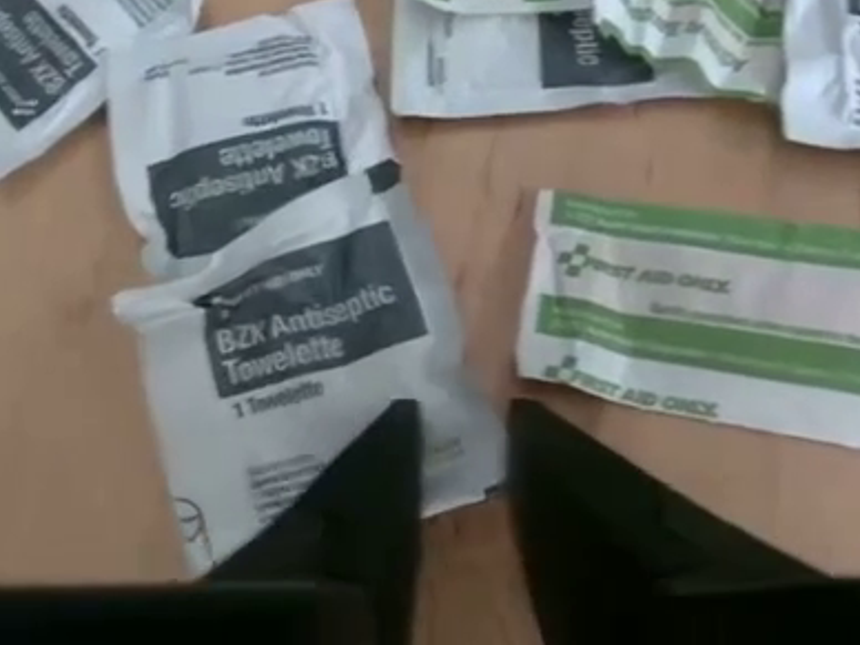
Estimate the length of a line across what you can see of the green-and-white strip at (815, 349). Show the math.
Real size ~ 3.4 cm
Opposite edges: (805, 438), (829, 228)
Apparent size = sqrt((829 - 805)**2 + (438 - 228)**2) = 211 px
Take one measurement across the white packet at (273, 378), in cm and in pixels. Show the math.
Real size ~ 5.1 cm
Opposite edges: (154, 415), (457, 324)
Apparent size = sqrt((457 - 154)**2 + (415 - 324)**2) = 316 px
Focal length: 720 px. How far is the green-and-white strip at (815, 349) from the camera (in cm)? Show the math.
Distance = focal length * real size / apparent size = 720 * 3.4 / 211 = 11.6 cm
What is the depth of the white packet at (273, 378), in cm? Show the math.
Distance = focal length * real size / apparent size = 720 * 5.1 / 316 = 11.6 cm
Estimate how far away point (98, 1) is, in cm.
14.3
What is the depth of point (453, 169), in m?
0.12
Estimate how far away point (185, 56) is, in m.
0.14
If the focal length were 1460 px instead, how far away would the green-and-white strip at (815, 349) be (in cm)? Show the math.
Distance = focal length * real size / apparent size = 1460 * 3.4 / 211 = 23.5 cm
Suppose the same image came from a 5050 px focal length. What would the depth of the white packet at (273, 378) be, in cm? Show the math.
Distance = focal length * real size / apparent size = 5050 * 5.1 / 316 = 81.5 cm
